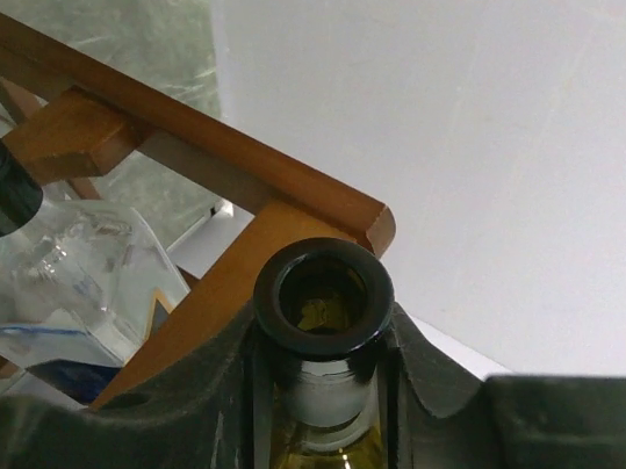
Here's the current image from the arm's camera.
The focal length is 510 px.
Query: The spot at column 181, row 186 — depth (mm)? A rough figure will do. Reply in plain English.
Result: 528 mm from the camera.
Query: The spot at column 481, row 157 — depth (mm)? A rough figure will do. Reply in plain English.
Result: 396 mm from the camera.
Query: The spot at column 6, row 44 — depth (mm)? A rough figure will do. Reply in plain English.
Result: 238 mm from the camera.
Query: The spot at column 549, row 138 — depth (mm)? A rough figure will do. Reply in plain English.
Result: 354 mm from the camera.
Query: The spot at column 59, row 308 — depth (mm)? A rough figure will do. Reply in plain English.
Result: 201 mm from the camera.
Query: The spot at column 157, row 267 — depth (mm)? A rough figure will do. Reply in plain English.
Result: 238 mm from the camera.
